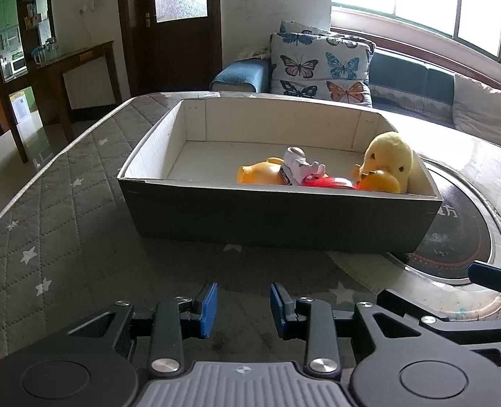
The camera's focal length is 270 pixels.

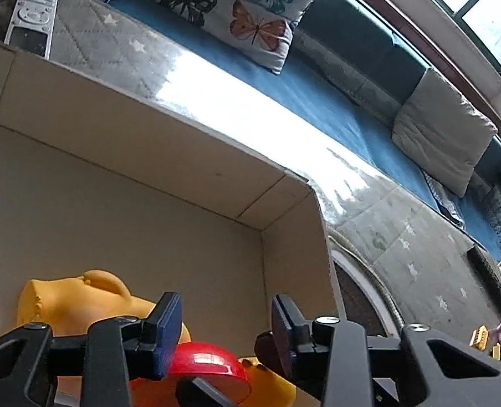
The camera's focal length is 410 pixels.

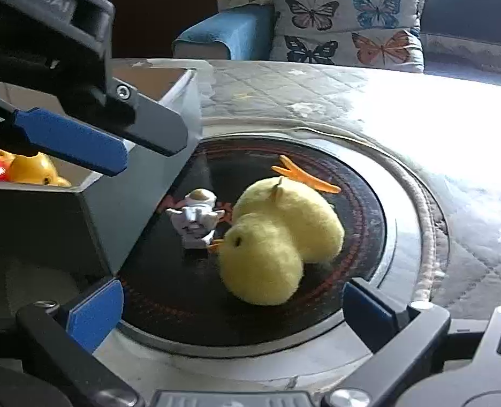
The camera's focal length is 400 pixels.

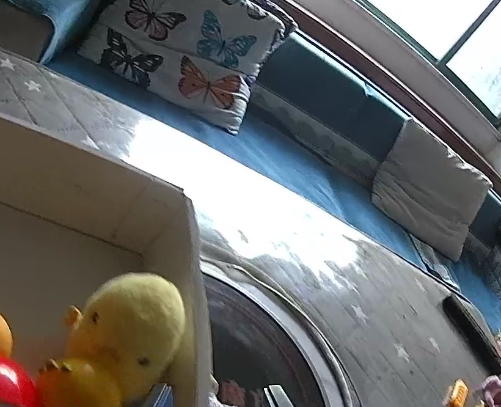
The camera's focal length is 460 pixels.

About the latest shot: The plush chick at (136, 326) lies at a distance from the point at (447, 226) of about 205.1 centimetres.
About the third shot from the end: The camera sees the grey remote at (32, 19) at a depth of 32.3 centimetres.
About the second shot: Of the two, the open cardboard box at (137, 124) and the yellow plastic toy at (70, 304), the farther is the open cardboard box.
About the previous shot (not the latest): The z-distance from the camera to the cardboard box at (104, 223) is 21.8 centimetres.
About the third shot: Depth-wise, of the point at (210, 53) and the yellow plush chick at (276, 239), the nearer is the yellow plush chick at (276, 239).
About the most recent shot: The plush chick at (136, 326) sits 18.7 centimetres from the camera.
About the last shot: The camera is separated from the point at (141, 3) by 138.4 centimetres.
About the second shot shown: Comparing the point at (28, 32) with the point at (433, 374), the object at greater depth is the point at (28, 32).
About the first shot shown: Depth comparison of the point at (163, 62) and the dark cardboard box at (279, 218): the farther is the point at (163, 62).
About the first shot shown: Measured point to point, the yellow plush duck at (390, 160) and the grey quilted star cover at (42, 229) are 38.1 centimetres apart.
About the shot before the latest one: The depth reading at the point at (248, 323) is 21.3 centimetres.
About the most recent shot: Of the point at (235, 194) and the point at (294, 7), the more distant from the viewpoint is the point at (294, 7).
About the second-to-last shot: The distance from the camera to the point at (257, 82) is 48.8 centimetres.
